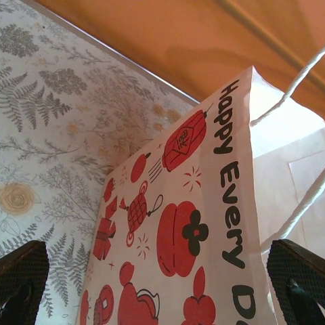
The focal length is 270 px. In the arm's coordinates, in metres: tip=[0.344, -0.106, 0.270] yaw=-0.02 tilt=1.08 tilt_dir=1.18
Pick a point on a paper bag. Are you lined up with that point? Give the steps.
Paper bag: at (207, 203)
Where the gripper would land, going straight down: (24, 286)
Gap right in the image: about 0.070 m
Gap up in the image: about 0.045 m
Image right, in the arm's axes = (cos(yaw), sin(yaw)) = (cos(-0.02), sin(-0.02)) = (1.000, -0.020)
Image up, in the arm's axes = (-sin(yaw), cos(yaw)) = (0.020, 1.000)
Move = gap right * image right + gap up * image up = 0.070 * (1.000, -0.020) + 0.045 * (0.020, 1.000) = (0.071, 0.044) m
Target = tip + move = (0.344, -0.106) + (0.071, 0.044) = (0.415, -0.062) m
Distance to move = sqrt(0.071^2 + 0.044^2) = 0.084 m
Lined up (within 0.02 m)? 0.084 >= 0.02, so no
